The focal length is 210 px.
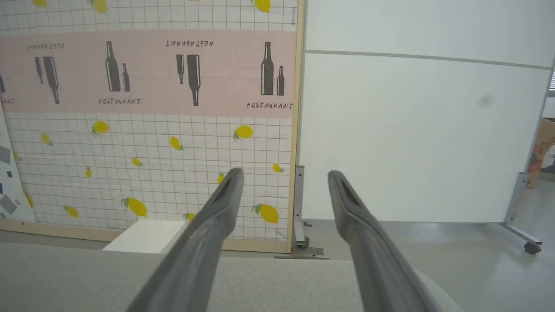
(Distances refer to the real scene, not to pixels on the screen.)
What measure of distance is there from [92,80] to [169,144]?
14.89 inches

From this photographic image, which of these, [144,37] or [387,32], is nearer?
[144,37]

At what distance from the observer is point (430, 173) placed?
103.1 centimetres

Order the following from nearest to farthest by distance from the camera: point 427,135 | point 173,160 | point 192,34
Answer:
point 192,34 → point 173,160 → point 427,135

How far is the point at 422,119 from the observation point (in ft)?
3.184

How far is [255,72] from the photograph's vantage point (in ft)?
2.587

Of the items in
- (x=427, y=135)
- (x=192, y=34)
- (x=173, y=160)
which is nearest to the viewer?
(x=192, y=34)

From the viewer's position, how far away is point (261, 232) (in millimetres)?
937

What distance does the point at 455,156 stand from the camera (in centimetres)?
100.5

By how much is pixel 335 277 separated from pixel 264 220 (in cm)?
55.0

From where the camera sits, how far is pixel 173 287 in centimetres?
5.9

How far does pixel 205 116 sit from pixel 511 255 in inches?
59.59

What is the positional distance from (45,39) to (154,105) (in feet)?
1.617

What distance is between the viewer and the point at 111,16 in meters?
0.752

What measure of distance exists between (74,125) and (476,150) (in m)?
1.793

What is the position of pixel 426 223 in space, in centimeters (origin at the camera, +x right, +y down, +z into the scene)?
(81.8, 37.9, 116.3)

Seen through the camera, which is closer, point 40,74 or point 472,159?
point 40,74

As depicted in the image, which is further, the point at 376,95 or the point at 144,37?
the point at 376,95

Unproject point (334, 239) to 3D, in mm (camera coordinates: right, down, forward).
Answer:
(282, 415, 1046)

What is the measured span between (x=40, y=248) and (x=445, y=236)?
1571mm

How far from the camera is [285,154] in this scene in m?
0.851

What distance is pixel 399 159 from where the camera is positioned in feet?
3.342

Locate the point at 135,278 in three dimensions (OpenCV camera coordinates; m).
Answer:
(-0.253, 0.222, 0.374)
